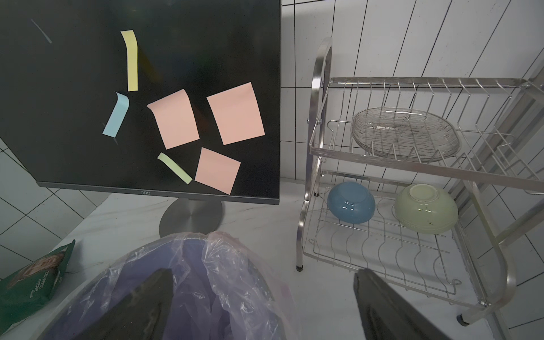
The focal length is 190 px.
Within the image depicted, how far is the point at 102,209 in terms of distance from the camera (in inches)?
27.27

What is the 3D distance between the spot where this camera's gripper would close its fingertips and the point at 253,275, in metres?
0.125

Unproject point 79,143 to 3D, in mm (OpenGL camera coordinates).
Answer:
(-378, 51, -387)

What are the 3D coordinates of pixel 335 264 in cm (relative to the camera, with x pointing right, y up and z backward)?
(16.8, -20.9, -45.4)

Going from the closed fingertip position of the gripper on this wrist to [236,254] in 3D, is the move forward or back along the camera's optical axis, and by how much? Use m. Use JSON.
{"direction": "forward", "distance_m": 0.125}

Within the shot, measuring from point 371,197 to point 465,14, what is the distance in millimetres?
358

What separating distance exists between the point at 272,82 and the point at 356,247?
430 millimetres

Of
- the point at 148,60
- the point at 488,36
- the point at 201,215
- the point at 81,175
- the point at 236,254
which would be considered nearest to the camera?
the point at 236,254

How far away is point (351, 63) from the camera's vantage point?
16.95 inches

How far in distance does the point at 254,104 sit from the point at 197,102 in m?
0.095

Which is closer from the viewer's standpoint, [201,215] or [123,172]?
[123,172]

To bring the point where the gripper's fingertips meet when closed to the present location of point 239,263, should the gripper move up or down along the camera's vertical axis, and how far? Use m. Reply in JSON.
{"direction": "down", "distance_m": 0.048}

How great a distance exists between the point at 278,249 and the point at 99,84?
491mm

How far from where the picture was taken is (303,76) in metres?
0.482

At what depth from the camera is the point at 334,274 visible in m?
0.449

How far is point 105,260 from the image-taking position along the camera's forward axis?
54.4cm

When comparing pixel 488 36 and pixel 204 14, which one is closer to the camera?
pixel 204 14

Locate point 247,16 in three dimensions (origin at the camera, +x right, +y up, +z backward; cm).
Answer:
(-2.2, 18.3, -24.4)

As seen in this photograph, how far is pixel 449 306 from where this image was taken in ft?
1.252

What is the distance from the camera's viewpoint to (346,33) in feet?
1.321

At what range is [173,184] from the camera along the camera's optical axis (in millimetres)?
413

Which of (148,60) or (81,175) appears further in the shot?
(81,175)

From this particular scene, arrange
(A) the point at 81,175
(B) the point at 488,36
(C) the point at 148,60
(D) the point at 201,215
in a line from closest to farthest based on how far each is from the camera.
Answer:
1. (C) the point at 148,60
2. (B) the point at 488,36
3. (A) the point at 81,175
4. (D) the point at 201,215

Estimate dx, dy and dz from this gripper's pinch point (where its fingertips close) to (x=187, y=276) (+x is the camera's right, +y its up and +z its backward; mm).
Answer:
(-107, -87, -168)

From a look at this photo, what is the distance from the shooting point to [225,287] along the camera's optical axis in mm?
213

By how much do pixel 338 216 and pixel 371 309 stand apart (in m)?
0.430

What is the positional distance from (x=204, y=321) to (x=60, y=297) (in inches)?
18.22
